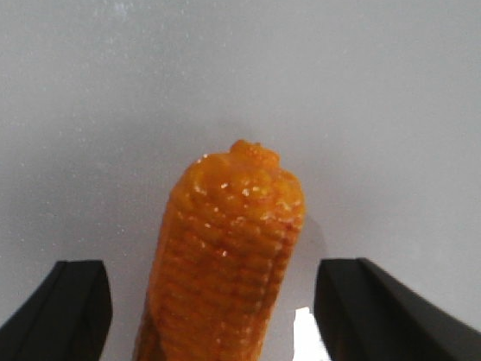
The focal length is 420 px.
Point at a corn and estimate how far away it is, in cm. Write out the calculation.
Pixel: (234, 218)
Endpoints: (154, 260), (279, 288)
Apparent size = √((279 - 154)² + (288 - 260)²) = 128 px
True size ≈ 4.1 cm
Distance from the camera = focal length · true size / apparent size = 420 · 4.1 / 128 = 13.5 cm
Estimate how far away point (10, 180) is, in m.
0.185
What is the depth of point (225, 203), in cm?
13.2
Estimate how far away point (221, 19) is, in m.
0.180
